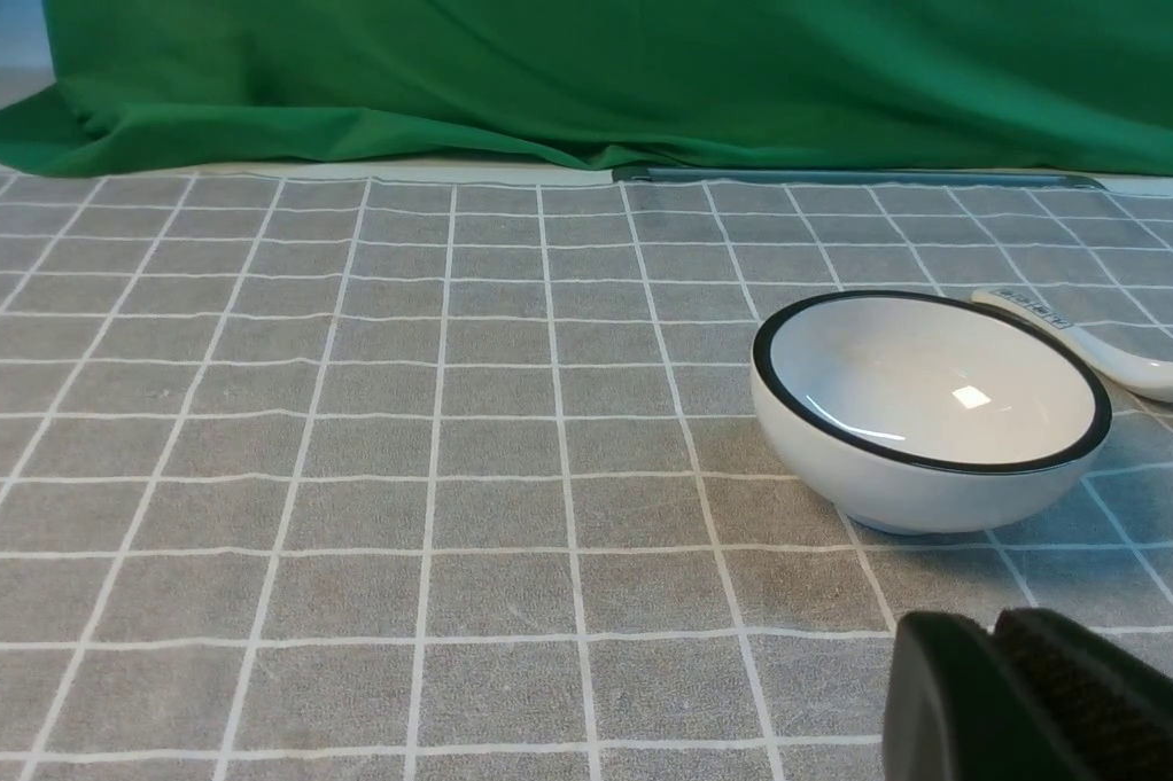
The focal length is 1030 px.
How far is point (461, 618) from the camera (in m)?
0.316
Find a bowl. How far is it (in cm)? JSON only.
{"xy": [937, 416], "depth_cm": 38.0}
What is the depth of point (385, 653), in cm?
30.3
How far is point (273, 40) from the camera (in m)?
0.591
